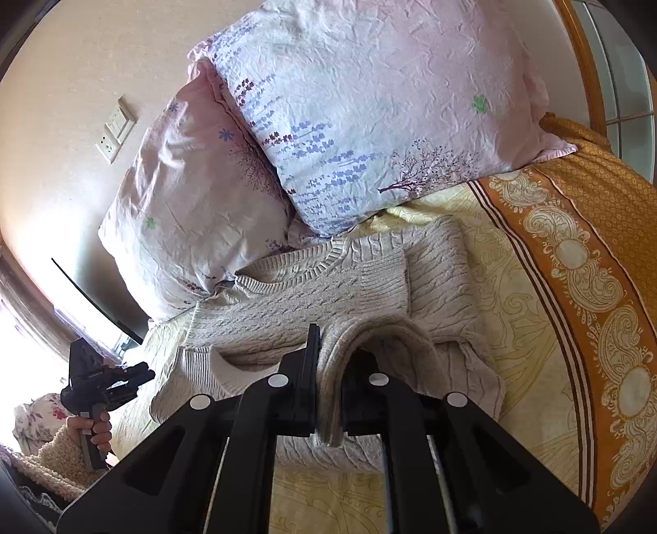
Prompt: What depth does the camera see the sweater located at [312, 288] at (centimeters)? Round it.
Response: About 31 cm

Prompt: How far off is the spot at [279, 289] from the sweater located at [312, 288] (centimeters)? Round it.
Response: About 8 cm

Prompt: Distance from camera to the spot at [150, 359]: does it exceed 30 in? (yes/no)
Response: No

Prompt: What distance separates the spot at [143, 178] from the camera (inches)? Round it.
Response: About 14 in

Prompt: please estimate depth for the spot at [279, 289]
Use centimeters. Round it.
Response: About 37 cm

